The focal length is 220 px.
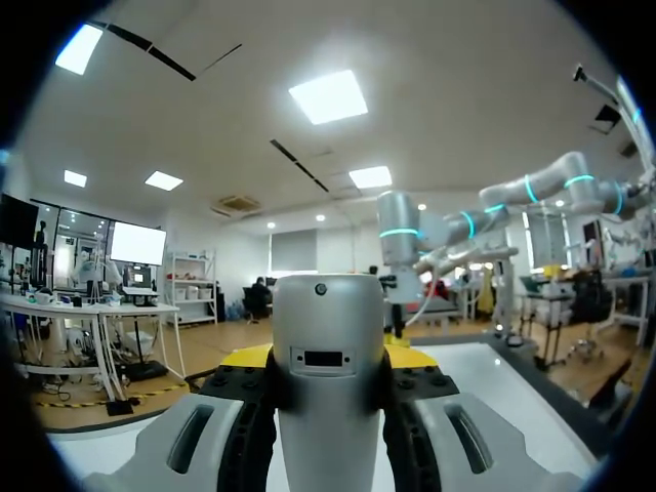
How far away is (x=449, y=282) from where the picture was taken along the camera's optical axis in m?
4.366

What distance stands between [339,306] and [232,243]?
5.737 meters

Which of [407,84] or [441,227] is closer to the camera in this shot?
[441,227]

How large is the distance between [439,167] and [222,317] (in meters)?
5.413

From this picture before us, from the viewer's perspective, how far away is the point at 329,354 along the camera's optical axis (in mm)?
75

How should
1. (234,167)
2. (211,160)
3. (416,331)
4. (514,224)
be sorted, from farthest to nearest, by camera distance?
(514,224)
(416,331)
(234,167)
(211,160)

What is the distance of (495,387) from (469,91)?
2365 millimetres

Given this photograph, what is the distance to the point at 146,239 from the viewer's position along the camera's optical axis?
153.1 centimetres

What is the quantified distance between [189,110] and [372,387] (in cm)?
256.8

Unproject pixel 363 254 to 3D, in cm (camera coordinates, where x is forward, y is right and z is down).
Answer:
(503.4, 70.6, 3.6)

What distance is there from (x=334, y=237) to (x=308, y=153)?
111.28 inches

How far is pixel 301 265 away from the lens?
541.2cm

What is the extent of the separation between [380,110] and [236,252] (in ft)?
15.578

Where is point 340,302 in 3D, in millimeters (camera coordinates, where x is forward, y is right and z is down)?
(79, 3, 18)

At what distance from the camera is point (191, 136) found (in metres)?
1.914

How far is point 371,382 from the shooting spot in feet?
0.250

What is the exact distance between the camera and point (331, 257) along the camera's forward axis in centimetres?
523.0

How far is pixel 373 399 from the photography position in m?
0.076

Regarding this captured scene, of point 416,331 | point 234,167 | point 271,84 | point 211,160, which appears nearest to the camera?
point 271,84

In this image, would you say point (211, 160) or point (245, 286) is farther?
point (245, 286)

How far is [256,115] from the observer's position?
183.4cm

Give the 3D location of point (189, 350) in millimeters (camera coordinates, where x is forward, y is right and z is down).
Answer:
(2303, -1987, 1339)

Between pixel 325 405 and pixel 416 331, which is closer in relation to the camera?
pixel 325 405
